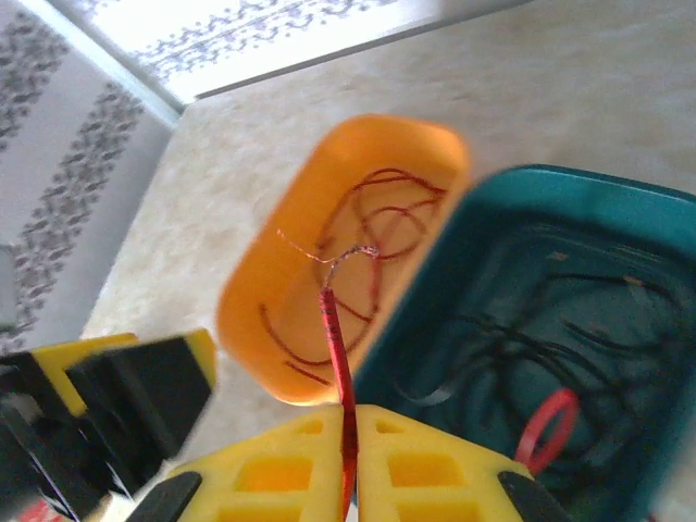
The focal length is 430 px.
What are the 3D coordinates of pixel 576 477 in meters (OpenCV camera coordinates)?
(0.135, 0.126, 0.250)

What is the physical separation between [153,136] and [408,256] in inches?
23.52

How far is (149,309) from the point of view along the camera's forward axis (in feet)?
1.78

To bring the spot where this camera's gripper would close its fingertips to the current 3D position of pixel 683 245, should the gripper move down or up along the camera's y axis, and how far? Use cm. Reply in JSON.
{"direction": "up", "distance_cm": 4.7}

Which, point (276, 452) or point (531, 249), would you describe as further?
point (531, 249)

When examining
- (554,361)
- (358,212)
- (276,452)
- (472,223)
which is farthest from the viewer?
(358,212)

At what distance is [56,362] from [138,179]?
559 millimetres

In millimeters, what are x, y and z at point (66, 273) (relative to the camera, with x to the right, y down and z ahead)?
(-428, 12, 645)

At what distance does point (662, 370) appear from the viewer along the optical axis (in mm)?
251

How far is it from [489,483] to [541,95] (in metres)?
0.40

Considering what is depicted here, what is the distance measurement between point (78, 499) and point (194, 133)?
61.0 centimetres

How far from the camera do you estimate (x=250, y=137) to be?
0.59m

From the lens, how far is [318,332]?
0.39 m

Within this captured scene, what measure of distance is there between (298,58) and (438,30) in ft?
0.69

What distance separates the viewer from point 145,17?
0.61 meters

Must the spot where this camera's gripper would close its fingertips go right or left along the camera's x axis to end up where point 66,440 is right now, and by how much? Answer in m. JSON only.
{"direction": "left", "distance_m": 0.117}

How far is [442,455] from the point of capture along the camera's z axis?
0.07 metres

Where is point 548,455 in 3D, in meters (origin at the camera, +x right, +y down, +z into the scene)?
(0.124, 0.117, 0.261)

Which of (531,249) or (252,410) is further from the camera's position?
(252,410)

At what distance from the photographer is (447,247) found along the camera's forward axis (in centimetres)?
29.9

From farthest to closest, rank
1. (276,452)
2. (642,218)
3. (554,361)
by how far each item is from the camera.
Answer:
(554,361) → (642,218) → (276,452)

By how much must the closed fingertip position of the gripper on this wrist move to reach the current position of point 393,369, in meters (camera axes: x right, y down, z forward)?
(0.031, 0.037, 0.204)

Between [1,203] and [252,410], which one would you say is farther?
[1,203]

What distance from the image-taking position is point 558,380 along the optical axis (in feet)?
0.91

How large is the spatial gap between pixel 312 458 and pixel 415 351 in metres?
0.25

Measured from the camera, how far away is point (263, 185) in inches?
20.86

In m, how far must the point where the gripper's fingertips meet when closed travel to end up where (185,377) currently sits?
0.14
